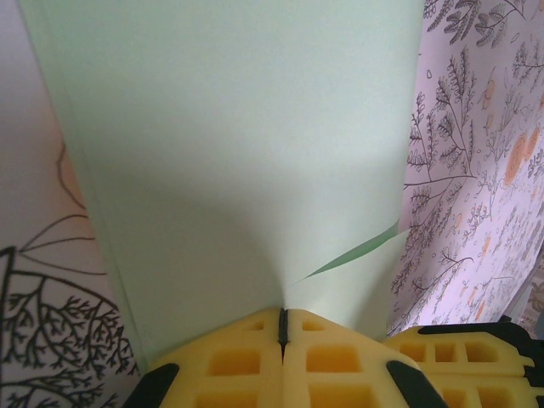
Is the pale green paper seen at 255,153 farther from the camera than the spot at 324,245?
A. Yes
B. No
B. No
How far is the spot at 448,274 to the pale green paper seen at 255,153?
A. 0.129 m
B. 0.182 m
B. 0.182 m
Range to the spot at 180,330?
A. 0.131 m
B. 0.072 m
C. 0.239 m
B. 0.072 m
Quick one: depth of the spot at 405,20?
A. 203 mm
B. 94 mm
B. 94 mm
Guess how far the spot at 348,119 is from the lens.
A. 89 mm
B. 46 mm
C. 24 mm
A. 89 mm
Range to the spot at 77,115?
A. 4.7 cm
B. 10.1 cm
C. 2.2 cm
A. 4.7 cm
